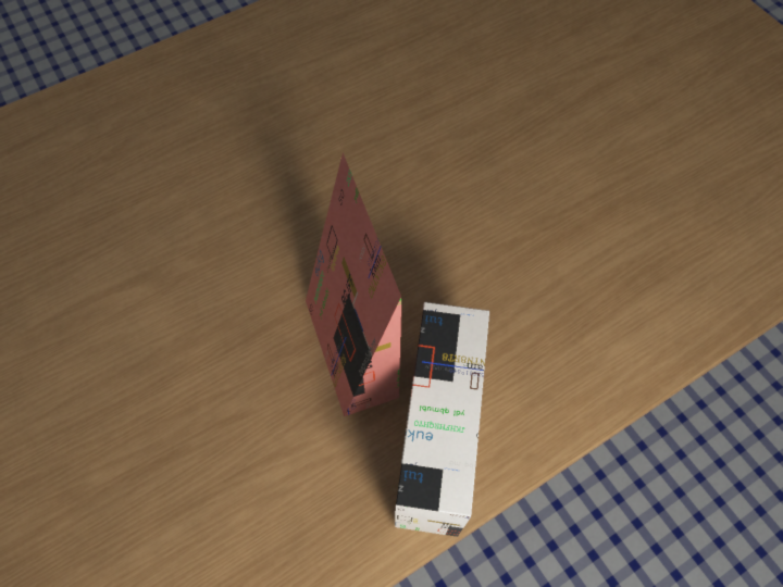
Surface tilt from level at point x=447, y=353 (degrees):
0
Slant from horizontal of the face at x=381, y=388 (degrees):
90
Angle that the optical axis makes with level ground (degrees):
63
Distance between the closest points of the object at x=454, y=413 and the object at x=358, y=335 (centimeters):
1.3
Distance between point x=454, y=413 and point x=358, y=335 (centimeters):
9.8
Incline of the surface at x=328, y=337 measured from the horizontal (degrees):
76
